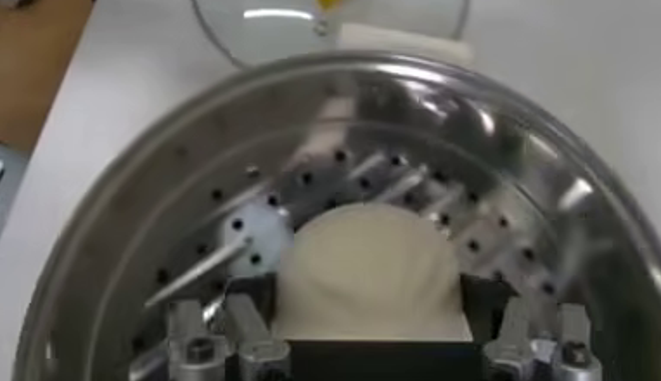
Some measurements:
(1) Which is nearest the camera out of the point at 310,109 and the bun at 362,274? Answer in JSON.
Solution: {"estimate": "bun at 362,274"}
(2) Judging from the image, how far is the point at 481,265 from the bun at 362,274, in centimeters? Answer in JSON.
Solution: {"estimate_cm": 13.3}
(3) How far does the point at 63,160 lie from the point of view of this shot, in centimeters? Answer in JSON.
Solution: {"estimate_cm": 49.5}
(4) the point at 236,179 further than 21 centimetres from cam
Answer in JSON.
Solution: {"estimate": true}
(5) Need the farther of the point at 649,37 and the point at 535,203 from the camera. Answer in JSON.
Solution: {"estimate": "point at 649,37"}
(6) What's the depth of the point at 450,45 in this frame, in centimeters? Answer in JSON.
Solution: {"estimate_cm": 33.4}
